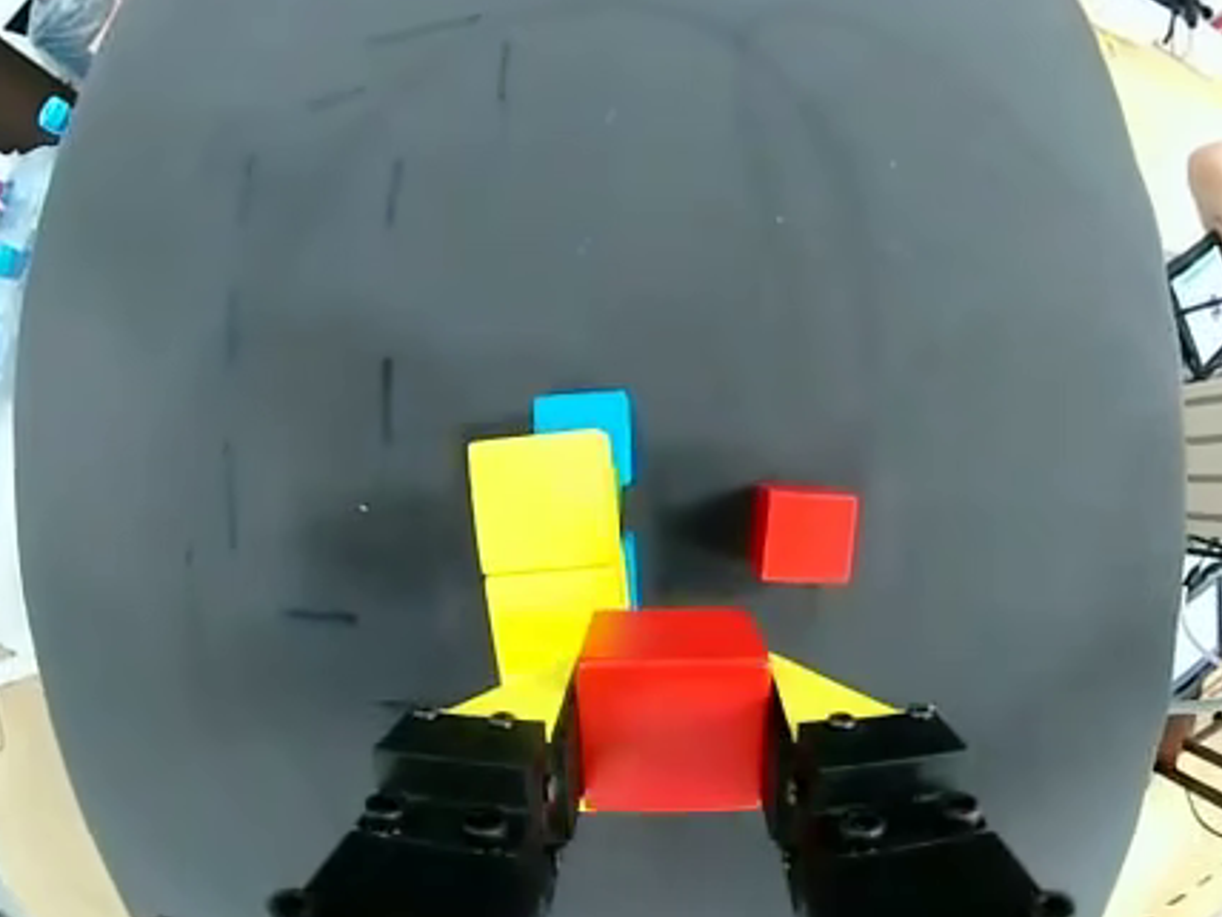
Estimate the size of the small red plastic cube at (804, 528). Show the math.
Actual size ≈ 3.0 cm
Endpoints: (801, 580), (807, 489)
Apparent size = √((807 − 801)² + (580 − 489)²) = 91 px
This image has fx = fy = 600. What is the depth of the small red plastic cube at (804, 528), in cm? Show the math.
Depth = focal length × actual size ÷ apparent size = 600 × 3.0 ÷ 91 = 19.8 cm
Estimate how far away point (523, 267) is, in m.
0.220
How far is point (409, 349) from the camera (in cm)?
21.7
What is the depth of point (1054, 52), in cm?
24.2
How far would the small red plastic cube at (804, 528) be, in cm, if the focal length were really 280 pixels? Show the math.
Depth = focal length × actual size ÷ apparent size = 280 × 3.0 ÷ 91 = 9.2 cm
